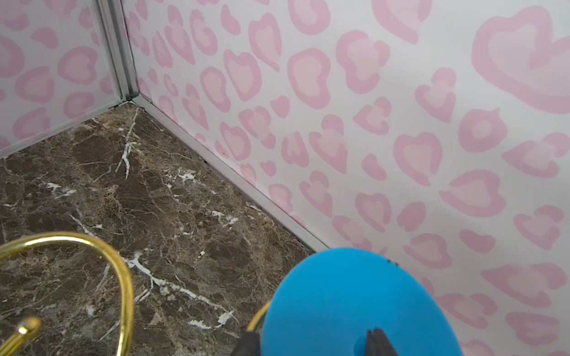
Question: Find the depth of point 415,121. In inches, please. No need to be exact. Answer in JSON.
Answer: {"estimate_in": 13}

Question: How far is point 484,192 from me, looking through this camera? In inches, please. No need to be exact. Answer in JSON.
Answer: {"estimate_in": 12}

Question: Could you estimate how far point 112,169 is from the camera? In inches, please. No need to be exact. Answer in JSON.
Answer: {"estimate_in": 21}

Question: Tell me the distance from the viewpoint to point 564,57. In inches, please. No need to be exact. Answer in JSON.
Answer: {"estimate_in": 9}

Question: Identify whichever of point 445,159 and point 85,186 lies farther from the camera. Answer in JSON.
Answer: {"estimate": "point 85,186"}

Question: how far away is point 564,57 from point 326,103
In inches, please. No need to be exact. Answer in JSON.
Answer: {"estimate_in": 9}

